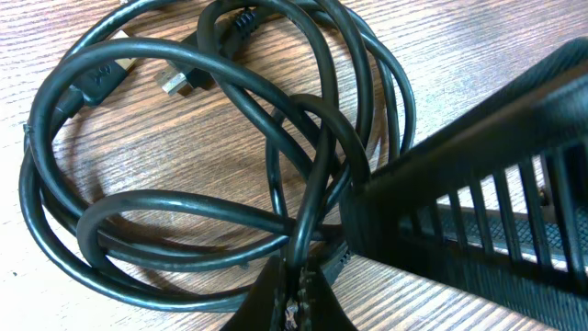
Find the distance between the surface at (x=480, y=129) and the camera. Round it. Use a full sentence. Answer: Measured from the camera, the surface at (x=480, y=129) is 6 cm away.
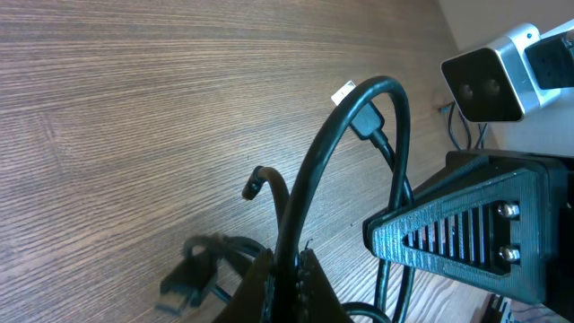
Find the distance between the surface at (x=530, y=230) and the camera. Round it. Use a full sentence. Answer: Measured from the camera, the surface at (x=530, y=230) is 13 cm away.
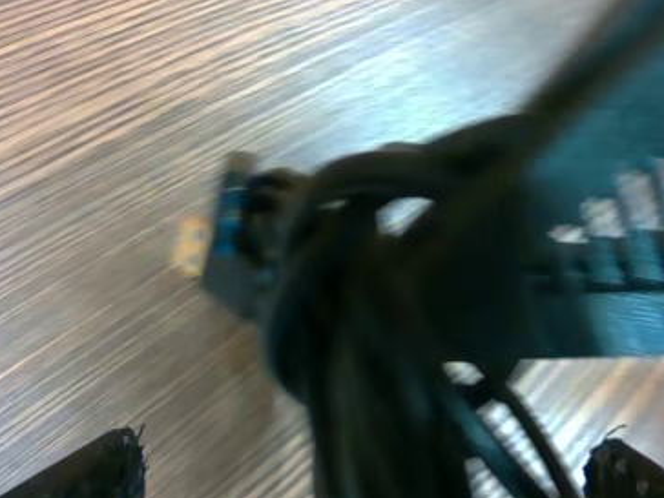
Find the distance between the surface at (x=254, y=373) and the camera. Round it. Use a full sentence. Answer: Measured from the camera, the surface at (x=254, y=373) is 22 cm away.
